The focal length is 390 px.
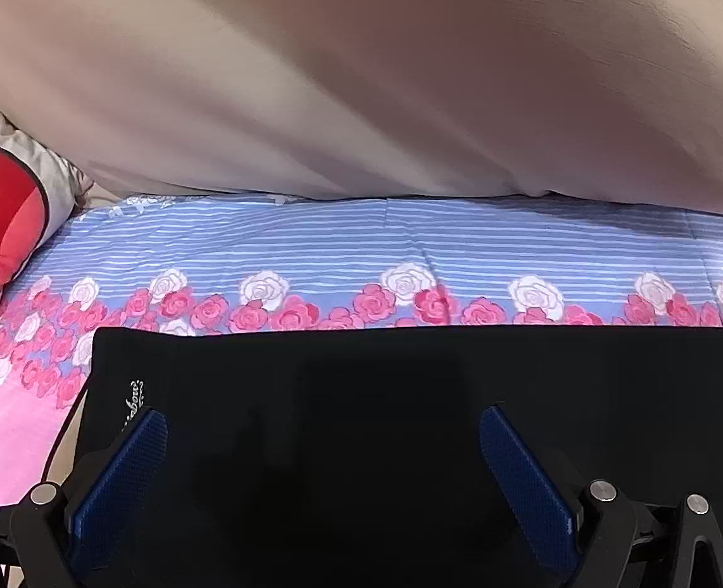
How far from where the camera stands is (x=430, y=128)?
0.230m

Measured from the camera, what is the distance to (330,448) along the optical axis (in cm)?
18.9

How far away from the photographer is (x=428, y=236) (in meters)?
0.295

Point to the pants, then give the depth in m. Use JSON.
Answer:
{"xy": [449, 414], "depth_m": 0.194}

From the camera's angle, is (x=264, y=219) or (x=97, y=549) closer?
(x=97, y=549)

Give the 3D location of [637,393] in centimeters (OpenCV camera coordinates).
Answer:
(16.2, 5.6, 18.1)

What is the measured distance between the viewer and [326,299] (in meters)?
0.271

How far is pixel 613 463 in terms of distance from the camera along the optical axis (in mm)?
160

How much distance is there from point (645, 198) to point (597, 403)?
0.161 m

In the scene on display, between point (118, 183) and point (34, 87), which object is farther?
point (118, 183)

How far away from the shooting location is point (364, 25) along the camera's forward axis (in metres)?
0.164

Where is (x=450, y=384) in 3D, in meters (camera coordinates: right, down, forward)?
(0.049, 0.048, 0.204)

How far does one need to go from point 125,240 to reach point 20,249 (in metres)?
0.140

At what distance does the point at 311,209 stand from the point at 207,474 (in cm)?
22.7

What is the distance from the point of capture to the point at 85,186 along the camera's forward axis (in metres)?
0.369

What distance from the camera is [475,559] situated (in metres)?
0.149

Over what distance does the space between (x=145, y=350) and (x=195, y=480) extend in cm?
10.4

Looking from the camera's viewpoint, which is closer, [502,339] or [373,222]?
[502,339]
